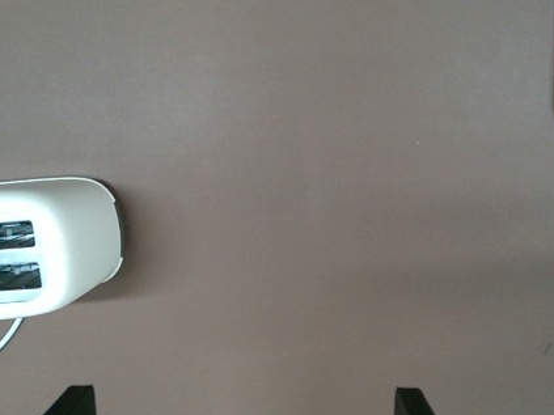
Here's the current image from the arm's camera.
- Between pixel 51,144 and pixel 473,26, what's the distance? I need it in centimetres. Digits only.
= 53.1
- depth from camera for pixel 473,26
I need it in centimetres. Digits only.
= 60.2
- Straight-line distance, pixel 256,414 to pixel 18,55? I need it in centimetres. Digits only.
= 54.6
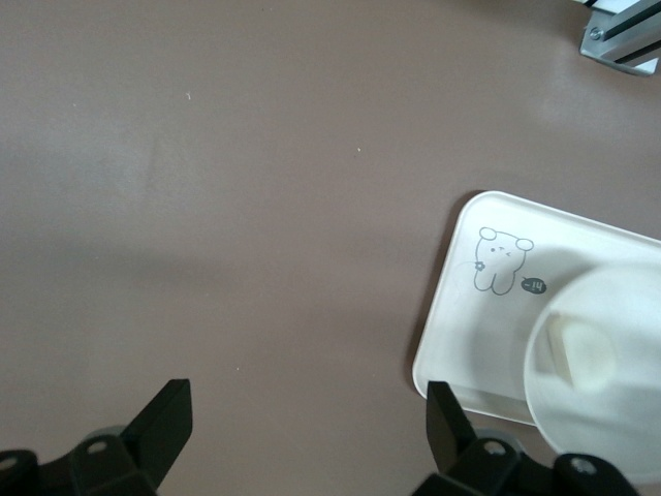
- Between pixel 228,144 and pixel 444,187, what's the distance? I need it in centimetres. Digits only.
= 21.0
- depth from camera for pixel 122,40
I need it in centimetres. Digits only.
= 35.1
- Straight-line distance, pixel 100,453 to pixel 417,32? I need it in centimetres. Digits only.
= 39.8
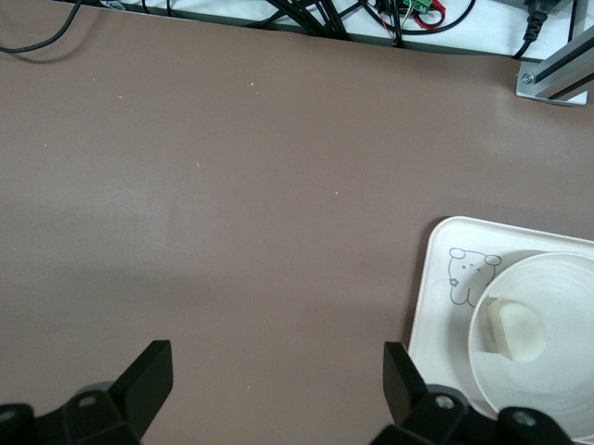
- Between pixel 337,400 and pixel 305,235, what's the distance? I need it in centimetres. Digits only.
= 18.9
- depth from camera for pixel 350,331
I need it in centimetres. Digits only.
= 40.6
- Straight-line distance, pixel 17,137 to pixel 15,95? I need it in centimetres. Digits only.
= 4.9
